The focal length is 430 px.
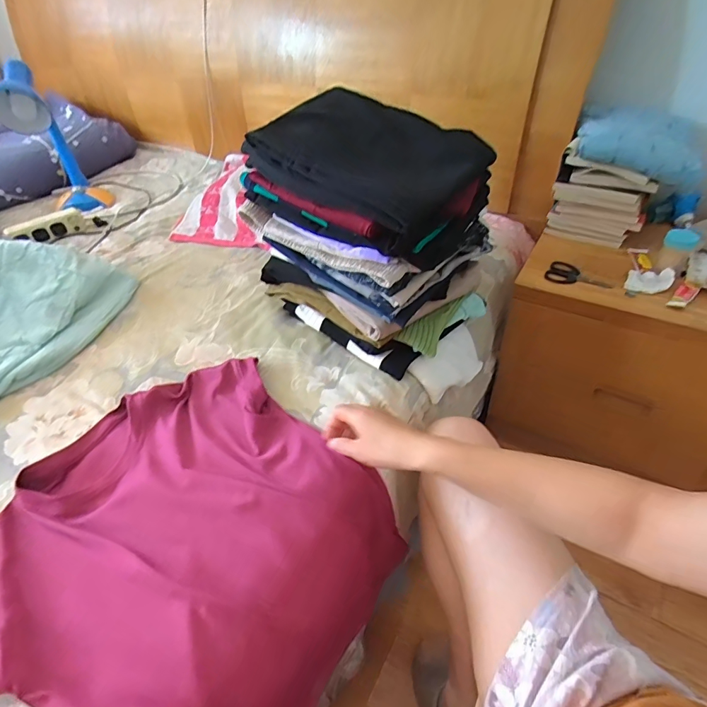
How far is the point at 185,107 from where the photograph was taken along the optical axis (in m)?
1.287

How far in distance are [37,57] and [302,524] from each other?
192.4cm

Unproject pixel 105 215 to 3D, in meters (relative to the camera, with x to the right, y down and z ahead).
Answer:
(-0.671, -0.375, 1.175)

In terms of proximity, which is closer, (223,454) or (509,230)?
(223,454)

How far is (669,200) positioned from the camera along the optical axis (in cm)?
87.5

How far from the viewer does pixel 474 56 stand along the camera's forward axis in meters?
0.829

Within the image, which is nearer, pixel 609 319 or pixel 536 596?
pixel 536 596

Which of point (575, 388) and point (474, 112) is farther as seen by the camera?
point (474, 112)

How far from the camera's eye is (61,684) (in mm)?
408

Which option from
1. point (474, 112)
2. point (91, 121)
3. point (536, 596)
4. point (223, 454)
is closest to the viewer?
point (536, 596)

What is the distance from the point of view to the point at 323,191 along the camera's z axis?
563mm

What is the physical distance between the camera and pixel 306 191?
0.573 metres

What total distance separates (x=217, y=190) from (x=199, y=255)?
0.766ft

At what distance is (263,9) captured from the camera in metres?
1.029

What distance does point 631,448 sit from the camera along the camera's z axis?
887 millimetres

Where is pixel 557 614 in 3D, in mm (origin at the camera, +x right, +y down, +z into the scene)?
(222, 284, 471)

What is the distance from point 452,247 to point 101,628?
60.3 cm

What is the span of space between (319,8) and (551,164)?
600 millimetres

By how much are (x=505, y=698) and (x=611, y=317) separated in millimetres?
586

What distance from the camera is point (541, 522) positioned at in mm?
440

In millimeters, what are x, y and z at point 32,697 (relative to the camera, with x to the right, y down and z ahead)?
(-299, 320, 403)

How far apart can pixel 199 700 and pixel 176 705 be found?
20 millimetres

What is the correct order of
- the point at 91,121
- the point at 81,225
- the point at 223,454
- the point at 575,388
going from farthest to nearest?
the point at 91,121, the point at 81,225, the point at 575,388, the point at 223,454
